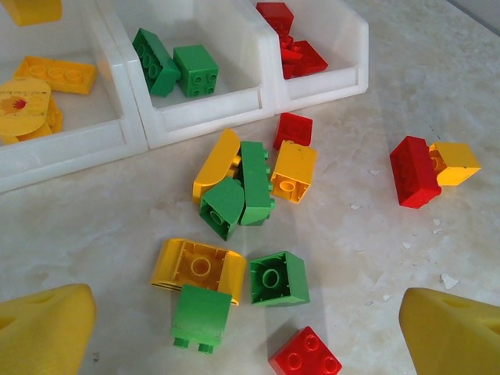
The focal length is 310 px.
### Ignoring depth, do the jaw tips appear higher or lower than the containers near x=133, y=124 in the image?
lower

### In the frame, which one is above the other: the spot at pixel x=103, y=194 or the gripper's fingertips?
the spot at pixel x=103, y=194

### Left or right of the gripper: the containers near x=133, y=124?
left

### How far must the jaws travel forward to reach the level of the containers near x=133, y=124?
16.0 cm

